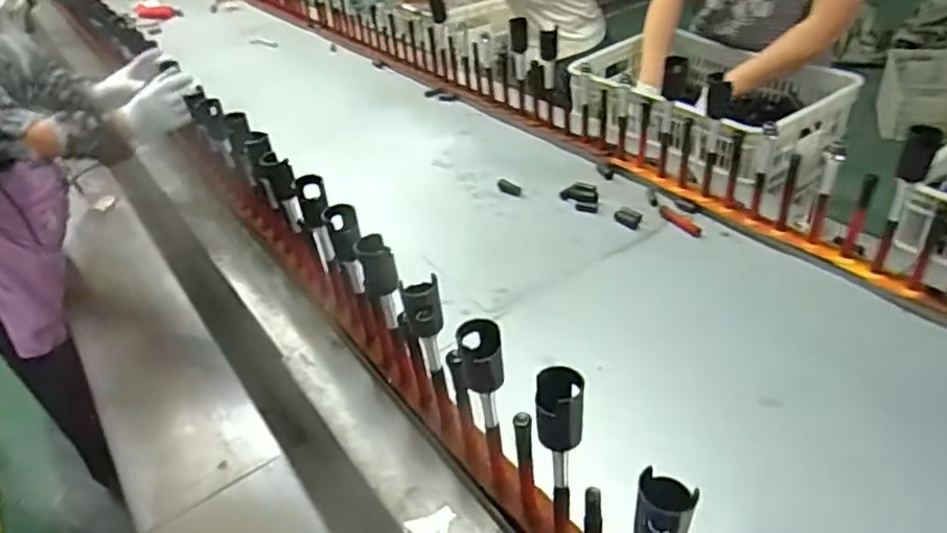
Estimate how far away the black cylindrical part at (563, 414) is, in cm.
57.8
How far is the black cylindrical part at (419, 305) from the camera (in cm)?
72.7
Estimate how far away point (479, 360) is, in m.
0.645
